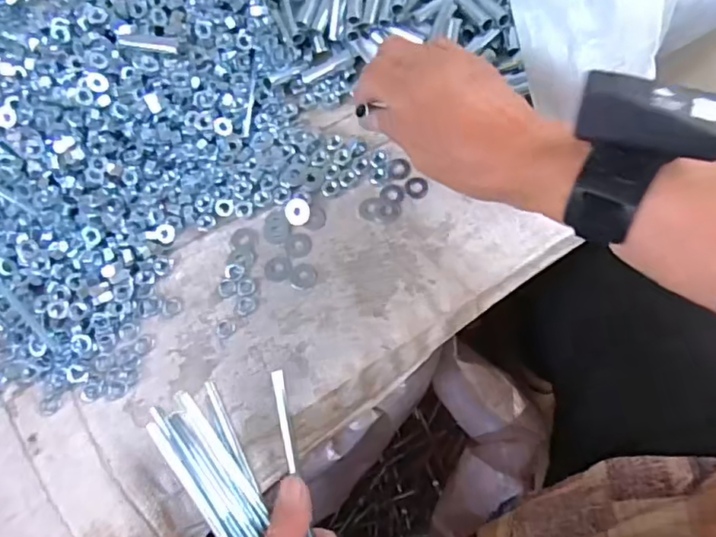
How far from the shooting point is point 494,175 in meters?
0.344

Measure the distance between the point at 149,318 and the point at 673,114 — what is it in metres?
0.345

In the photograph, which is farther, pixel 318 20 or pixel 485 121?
pixel 318 20

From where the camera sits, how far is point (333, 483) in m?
0.585

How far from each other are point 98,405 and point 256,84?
25.9 cm

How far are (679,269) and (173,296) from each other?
32.2 centimetres

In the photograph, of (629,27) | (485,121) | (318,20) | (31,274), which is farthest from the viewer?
(318,20)

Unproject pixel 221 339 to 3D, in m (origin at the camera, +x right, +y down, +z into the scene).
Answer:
(-0.094, 0.049, 0.411)

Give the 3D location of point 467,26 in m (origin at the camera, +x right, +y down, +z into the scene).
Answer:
(0.083, -0.184, 0.449)

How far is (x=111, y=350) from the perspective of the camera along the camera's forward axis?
0.409 m

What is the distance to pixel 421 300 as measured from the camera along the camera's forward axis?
0.415 m

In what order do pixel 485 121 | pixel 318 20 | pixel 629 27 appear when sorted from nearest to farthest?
pixel 485 121, pixel 629 27, pixel 318 20

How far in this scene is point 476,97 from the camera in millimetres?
334

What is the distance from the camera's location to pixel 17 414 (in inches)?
15.44

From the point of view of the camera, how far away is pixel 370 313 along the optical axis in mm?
411

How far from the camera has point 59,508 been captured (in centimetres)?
36.3

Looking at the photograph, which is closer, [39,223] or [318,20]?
[39,223]

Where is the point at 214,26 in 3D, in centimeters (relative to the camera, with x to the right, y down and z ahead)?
(-11.0, -18.5, 45.2)

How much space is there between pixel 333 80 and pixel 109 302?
0.781 feet

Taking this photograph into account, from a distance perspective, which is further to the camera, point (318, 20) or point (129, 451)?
point (318, 20)

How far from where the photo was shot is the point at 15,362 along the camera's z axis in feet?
1.327

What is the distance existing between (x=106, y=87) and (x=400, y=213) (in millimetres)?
234

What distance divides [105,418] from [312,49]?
1.028 ft
